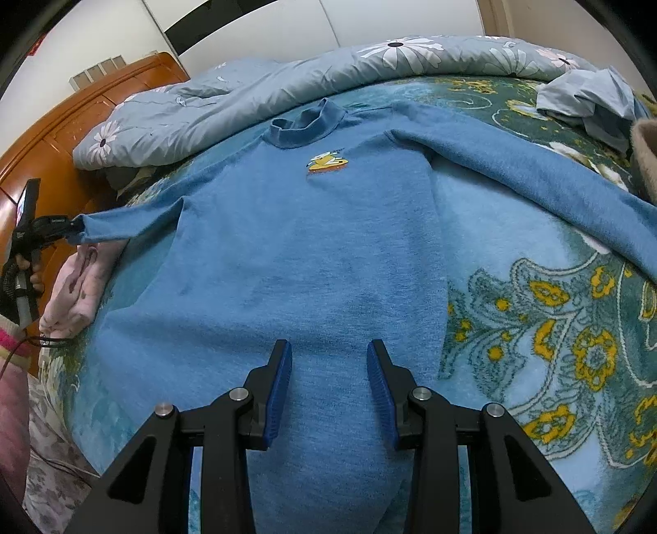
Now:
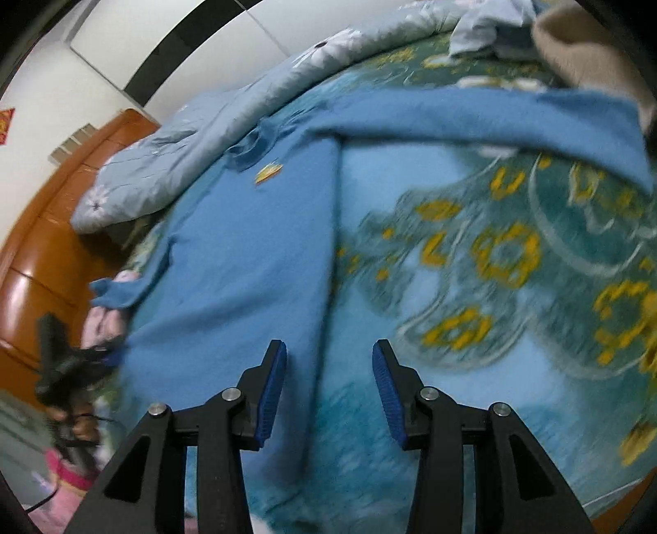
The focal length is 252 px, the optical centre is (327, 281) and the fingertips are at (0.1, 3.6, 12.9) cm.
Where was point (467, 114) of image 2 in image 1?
[578, 194]
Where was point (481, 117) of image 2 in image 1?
[590, 203]
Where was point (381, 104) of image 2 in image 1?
[485, 137]
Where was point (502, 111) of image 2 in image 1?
[606, 203]
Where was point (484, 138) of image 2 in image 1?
[589, 226]
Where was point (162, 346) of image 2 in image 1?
[152, 345]
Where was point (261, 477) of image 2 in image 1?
out of view
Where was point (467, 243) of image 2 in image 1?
[571, 339]
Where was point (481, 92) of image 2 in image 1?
[582, 170]
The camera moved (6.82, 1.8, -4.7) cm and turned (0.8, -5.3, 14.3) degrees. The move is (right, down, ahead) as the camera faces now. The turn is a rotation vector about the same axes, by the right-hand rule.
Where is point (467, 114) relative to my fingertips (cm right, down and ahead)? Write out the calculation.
Match in image 1: (578, 194)
Lens distortion: too large to triangulate
Depth ≈ 13.8 cm
Right of the camera ≈ 10.7 cm
Down from the camera ≈ -12.7 cm
From the fingertips = (right, down, depth) − fingertips = (10.7, -12.7, 13.8) − (0.1, 3.6, 12.9) = (10.6, -16.3, 0.9) cm
Is that point where the fingertips would close? no
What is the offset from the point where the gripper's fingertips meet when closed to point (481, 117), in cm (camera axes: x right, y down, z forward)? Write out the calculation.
Match in image 1: (590, 203)
Lens distortion: too large to triangulate
Depth ≈ 13.0 cm
Right of the camera ≈ 11.3 cm
Down from the camera ≈ -12.1 cm
From the fingertips = (right, down, depth) − fingertips = (11.3, -12.1, 13.0) − (0.1, 3.6, 12.9) = (11.2, -15.7, 0.1) cm
Is that point where the fingertips would close? no
